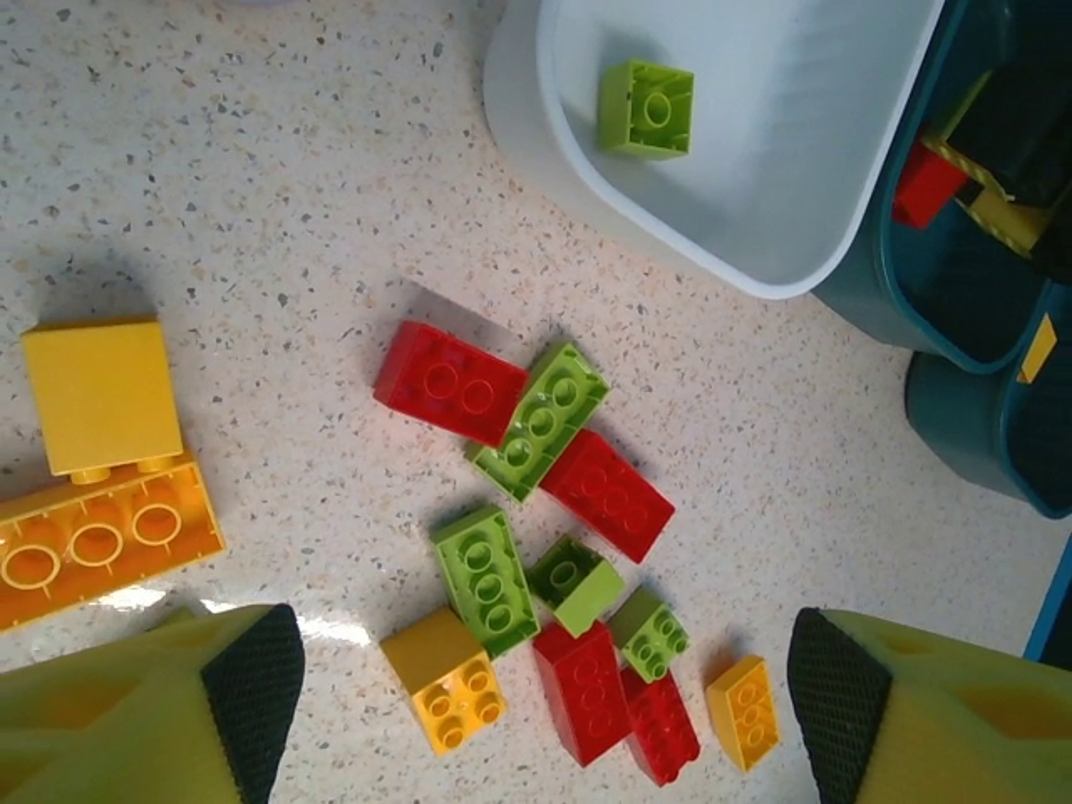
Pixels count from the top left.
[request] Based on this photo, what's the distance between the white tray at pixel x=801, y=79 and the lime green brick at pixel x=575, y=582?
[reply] 0.246 metres
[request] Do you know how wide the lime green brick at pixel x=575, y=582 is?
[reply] 0.037 metres
